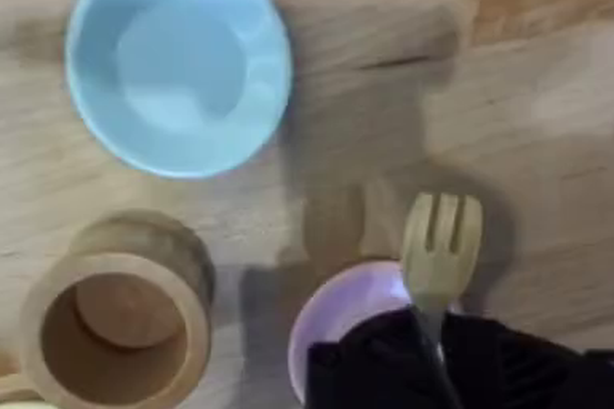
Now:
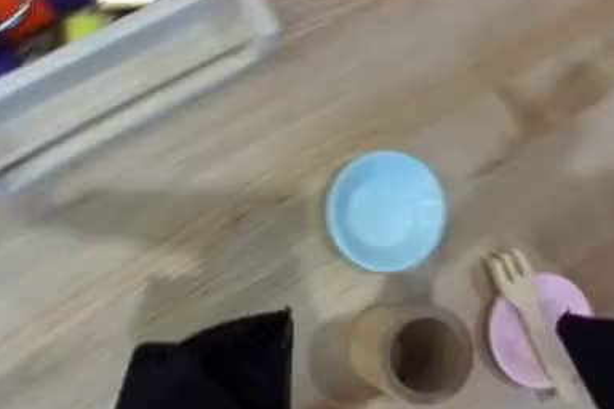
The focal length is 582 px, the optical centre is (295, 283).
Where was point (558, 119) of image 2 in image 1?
[548, 22]
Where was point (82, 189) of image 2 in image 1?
out of view
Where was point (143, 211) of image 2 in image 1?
out of view
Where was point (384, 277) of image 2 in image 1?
[147, 178]
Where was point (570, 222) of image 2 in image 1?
[495, 200]
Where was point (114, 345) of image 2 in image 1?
out of view
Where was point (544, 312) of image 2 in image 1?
hidden
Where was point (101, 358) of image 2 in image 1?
out of view
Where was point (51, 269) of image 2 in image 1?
out of view
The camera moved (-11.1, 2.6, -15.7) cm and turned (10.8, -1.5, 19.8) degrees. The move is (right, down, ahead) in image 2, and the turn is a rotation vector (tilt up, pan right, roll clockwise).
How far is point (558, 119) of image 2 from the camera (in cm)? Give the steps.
Same point in image 1: (548, 22)
Lens distortion: small
With the camera's turn undone = (548, 22) rotated by (-10.8, 1.5, -19.8) degrees = (467, 75)
Shift in x = 467 - 558 = -91 px
Pixels from centre = 467 - 295 = 172 px
Depth = (focal length * move right - pixels from centre * move ahead) / shift = (582 * (-11.1) - 172 * (-15.7)) / (-91) = (-6460.2 - (-2700.4)) / (-91) = -3759.8 / (-91) = 41.3 cm
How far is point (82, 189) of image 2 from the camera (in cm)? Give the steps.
Same point in image 1: out of view, so can't triangulate
Estimated depth ≈ 34.9 cm
